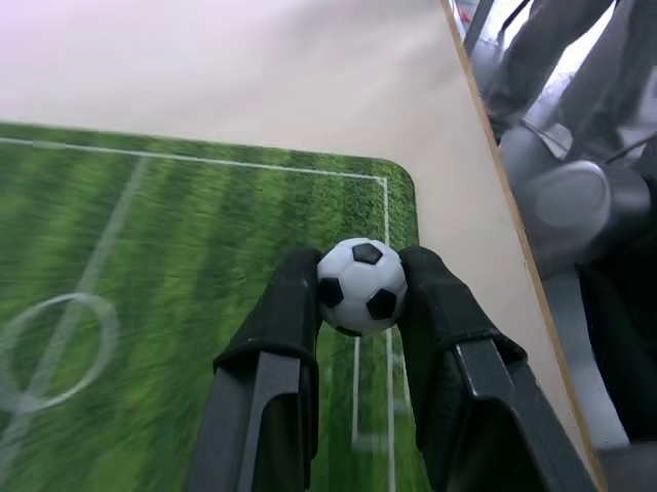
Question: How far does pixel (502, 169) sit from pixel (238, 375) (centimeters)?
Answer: 16.6

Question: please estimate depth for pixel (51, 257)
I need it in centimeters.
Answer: 15.1

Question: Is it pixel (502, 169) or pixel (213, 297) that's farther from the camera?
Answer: pixel (502, 169)

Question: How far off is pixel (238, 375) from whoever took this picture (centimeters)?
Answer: 6.1

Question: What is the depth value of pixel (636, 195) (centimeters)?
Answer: 31.4

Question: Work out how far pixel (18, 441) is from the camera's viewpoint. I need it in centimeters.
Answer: 11.5

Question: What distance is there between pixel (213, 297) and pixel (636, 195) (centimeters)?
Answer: 33.6

